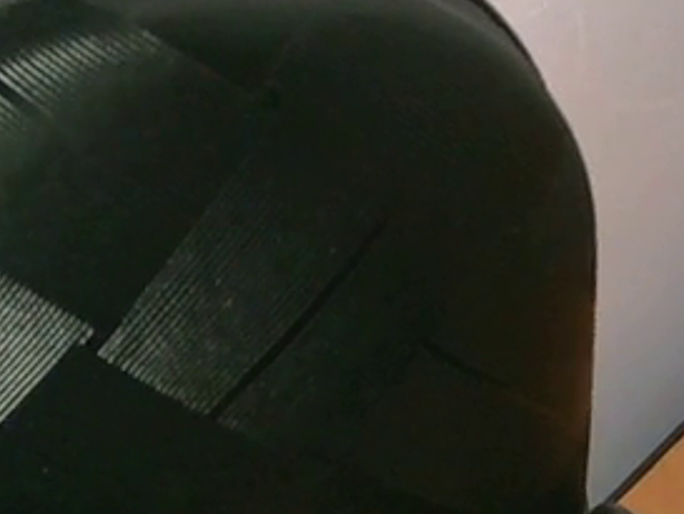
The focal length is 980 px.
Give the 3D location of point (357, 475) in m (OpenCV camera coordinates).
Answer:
(0.001, 0.017, 0.078)

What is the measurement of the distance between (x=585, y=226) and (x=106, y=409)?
0.04 meters

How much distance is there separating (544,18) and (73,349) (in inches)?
23.40

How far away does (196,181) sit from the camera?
0.07 m

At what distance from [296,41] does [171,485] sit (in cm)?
3.6

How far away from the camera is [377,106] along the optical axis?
0.231 ft

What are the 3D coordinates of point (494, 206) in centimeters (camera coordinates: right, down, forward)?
(1.1, -0.4, 7.4)

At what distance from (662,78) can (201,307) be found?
620mm

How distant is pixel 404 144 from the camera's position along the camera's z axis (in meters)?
0.07

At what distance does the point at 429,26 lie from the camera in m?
0.07

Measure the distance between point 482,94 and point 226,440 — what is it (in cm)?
3.2

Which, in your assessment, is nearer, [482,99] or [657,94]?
[482,99]

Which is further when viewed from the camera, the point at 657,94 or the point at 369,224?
the point at 657,94

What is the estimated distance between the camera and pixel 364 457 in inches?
3.05

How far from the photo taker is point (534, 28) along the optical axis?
0.63 meters

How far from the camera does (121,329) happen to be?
0.07 meters

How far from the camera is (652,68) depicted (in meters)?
0.64

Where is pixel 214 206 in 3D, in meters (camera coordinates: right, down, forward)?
(-0.009, -0.004, 0.070)

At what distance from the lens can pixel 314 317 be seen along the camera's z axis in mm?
73
